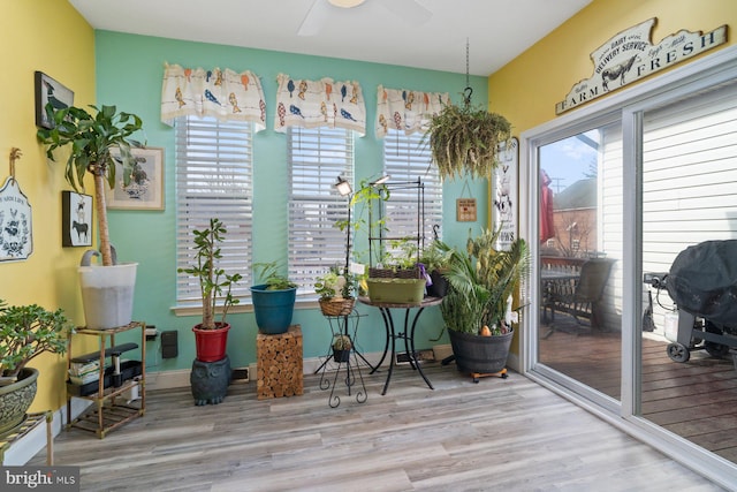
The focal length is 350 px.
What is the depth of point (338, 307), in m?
2.621
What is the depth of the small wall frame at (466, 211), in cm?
343.9
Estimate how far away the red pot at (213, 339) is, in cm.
253.5
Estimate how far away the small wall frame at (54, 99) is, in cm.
205.7
